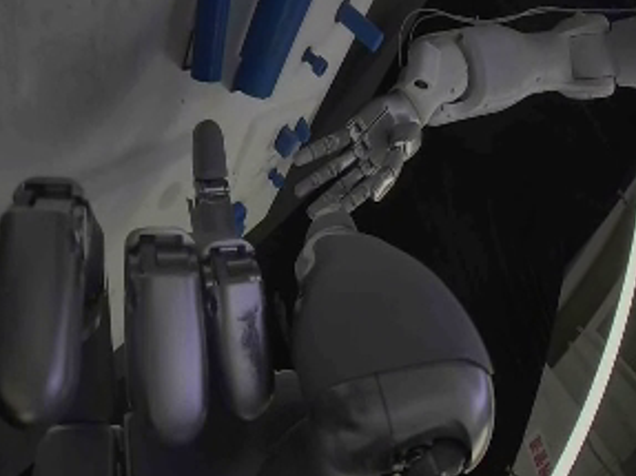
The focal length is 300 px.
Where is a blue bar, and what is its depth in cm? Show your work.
Position in the image: (278, 16)
Endpoints: (250, 20), (293, 38)
Size in the image = √((293 - 250)² + (38 - 20)²) = 47 px
Real size ≈ 2.4 cm
Distance from the camera = focal length × real size / size in the image = 300 × 2.4 / 47 = 15.3 cm
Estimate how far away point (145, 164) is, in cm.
16.2
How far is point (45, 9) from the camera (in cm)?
7.5
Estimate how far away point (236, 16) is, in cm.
14.0
